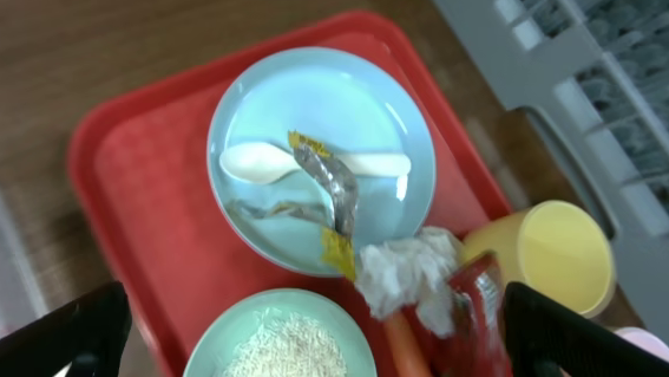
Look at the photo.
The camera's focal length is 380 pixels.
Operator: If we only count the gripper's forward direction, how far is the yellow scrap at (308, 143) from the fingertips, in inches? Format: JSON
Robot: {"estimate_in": 8.0}
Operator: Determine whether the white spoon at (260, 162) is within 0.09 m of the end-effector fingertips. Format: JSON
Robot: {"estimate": false}
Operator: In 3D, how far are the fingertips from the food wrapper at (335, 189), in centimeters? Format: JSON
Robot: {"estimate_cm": 18.1}
